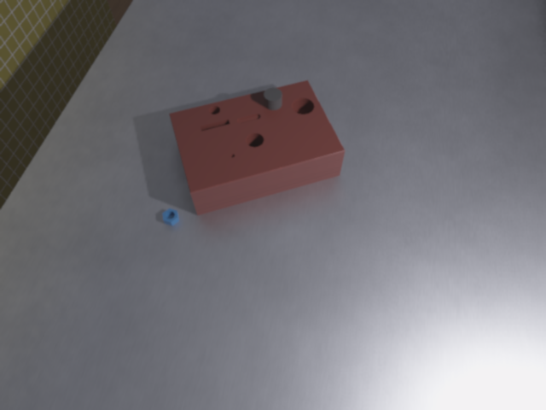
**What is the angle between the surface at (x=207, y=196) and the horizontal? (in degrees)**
90

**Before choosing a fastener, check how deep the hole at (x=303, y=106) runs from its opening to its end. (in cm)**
2

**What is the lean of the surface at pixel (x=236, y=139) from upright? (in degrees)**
90

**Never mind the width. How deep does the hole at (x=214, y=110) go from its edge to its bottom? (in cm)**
1

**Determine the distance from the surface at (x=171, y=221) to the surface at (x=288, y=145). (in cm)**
15

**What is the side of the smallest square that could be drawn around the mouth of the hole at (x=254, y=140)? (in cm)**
2

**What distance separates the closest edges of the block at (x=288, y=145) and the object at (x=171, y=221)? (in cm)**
2

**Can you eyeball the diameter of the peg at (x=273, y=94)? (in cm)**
2

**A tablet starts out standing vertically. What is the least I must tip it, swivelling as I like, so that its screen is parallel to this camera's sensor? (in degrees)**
59

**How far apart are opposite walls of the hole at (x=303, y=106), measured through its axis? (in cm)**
3

